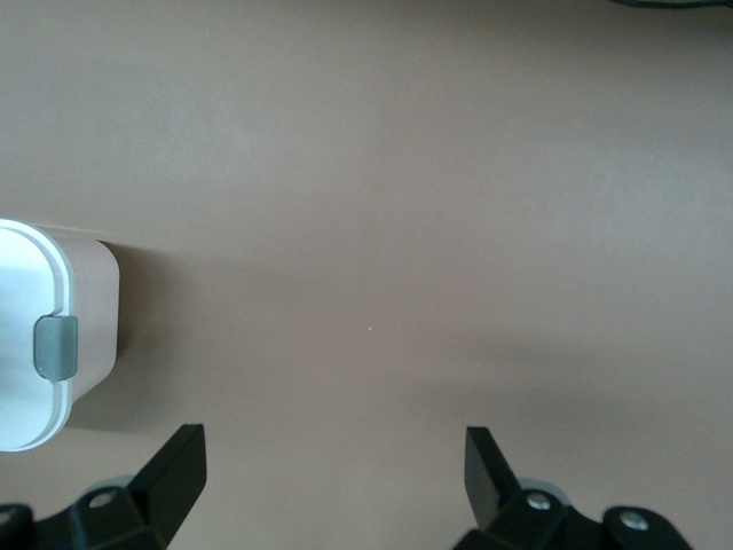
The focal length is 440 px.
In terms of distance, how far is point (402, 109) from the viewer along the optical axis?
1.801 feet

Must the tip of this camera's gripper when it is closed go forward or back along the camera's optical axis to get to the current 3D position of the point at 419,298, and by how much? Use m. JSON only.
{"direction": "forward", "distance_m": 0.414}

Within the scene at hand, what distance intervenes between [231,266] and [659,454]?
2.068 ft

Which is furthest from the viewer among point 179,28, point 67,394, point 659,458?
point 659,458

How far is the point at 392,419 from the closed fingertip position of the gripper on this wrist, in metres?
0.46

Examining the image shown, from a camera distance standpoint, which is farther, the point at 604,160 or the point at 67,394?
the point at 604,160

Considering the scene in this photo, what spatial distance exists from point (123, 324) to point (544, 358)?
560 millimetres

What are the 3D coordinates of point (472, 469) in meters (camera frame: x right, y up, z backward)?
(0.032, -0.060, -0.138)

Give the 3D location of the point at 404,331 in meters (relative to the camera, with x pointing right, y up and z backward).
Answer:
(0.046, -0.072, -0.583)

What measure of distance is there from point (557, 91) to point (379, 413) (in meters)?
0.47

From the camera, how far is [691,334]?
58.2cm

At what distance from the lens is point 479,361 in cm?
58.7

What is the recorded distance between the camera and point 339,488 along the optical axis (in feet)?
2.00

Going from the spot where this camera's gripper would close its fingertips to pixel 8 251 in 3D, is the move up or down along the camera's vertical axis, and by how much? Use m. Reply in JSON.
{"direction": "up", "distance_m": 0.084}

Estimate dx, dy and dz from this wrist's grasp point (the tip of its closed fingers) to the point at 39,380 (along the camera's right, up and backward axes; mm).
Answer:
(-315, -43, -270)

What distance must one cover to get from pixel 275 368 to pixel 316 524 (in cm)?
23.2

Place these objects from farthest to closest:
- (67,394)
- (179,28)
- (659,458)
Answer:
(659,458), (179,28), (67,394)

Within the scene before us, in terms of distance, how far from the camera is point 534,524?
0.10 metres

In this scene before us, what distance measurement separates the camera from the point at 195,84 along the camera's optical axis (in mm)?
546

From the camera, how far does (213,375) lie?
0.59 m

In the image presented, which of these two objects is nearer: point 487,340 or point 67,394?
point 67,394

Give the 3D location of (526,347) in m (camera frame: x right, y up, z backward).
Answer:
(0.207, -0.094, -0.585)

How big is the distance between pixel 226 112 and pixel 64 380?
35.2cm

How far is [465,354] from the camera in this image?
0.59 meters

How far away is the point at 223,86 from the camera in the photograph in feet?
1.79

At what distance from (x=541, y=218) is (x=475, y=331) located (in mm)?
168

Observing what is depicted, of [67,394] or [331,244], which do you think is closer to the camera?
[67,394]
